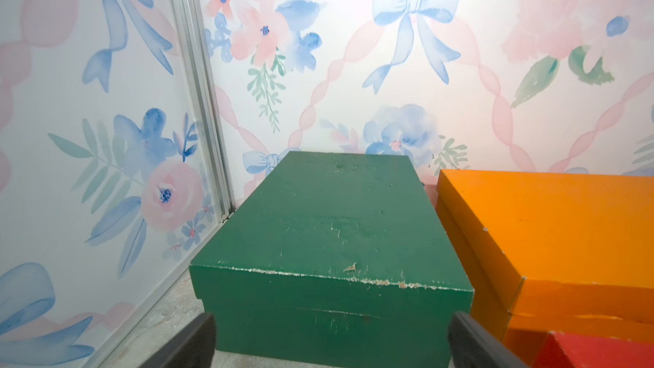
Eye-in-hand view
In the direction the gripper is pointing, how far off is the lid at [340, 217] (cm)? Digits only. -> 17.7
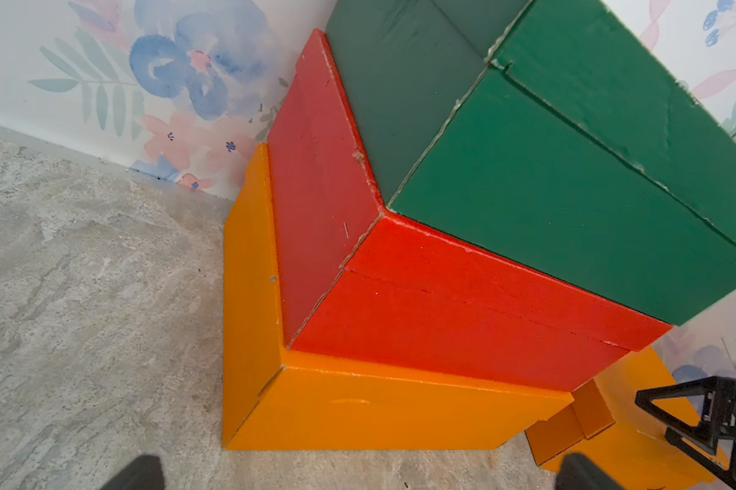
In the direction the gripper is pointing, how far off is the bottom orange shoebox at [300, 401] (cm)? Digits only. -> 15.0
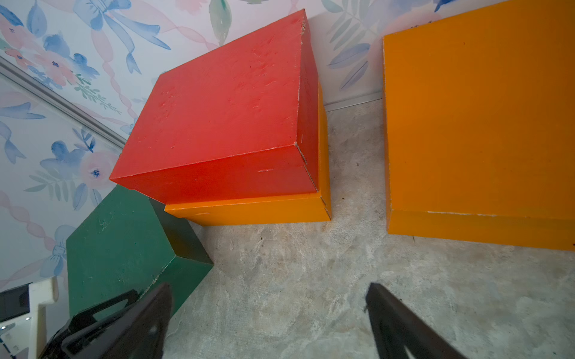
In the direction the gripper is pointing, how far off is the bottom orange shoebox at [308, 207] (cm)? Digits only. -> 22.6
